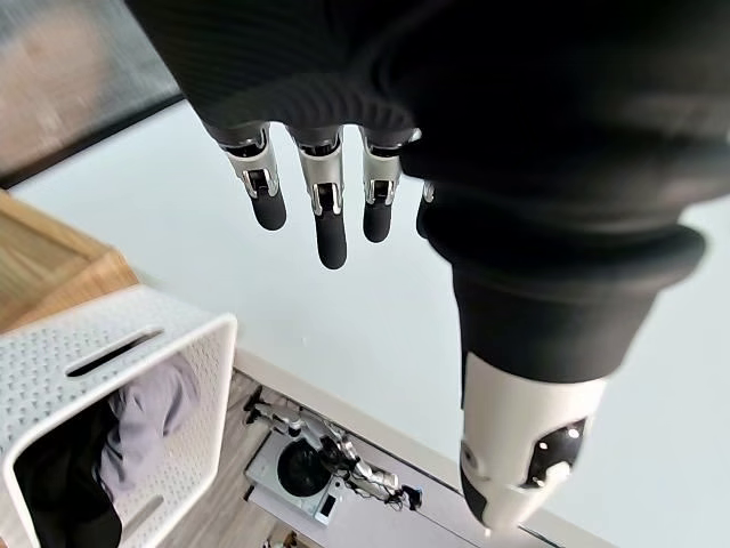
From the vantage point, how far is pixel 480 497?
0.112 meters

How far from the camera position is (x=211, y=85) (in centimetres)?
7.4

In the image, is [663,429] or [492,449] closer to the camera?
[492,449]

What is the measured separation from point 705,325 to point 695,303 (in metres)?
0.031

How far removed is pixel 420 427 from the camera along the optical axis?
0.377 meters

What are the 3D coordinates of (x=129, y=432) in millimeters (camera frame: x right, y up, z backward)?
(-218, -123, -320)

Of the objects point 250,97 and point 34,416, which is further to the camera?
point 34,416

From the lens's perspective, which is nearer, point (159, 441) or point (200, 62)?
point (200, 62)

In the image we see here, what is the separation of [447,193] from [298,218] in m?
0.478

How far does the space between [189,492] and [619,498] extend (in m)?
0.483

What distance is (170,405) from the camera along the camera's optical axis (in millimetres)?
368

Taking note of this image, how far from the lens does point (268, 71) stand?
68mm

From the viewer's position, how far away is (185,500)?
432 mm

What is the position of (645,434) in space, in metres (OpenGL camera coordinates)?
(0.303, -0.156, -0.398)

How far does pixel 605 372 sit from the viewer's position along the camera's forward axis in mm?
78

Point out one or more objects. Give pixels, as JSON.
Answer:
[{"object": "basket", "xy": [81, 376]}]

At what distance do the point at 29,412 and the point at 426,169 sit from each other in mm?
333

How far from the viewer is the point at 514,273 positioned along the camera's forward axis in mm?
65
